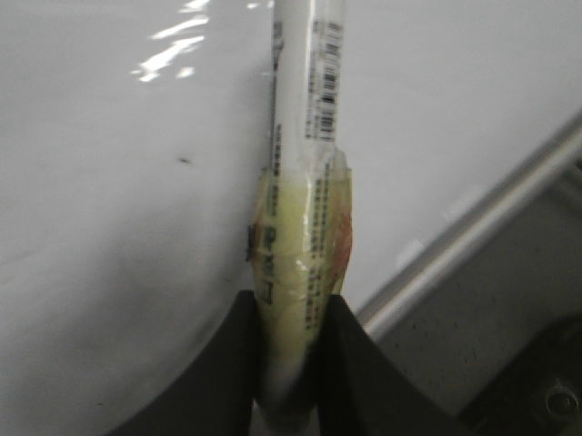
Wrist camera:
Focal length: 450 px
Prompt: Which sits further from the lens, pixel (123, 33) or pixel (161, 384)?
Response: Probably pixel (161, 384).

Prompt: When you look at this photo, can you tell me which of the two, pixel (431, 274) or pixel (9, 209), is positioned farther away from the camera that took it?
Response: The farther one is pixel (431, 274).

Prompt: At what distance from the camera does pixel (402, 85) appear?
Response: 15.5 cm, roughly.

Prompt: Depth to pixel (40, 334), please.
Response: About 14.2 cm from the camera.

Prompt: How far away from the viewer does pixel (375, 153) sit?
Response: The camera is 16.2 cm from pixel (375, 153).

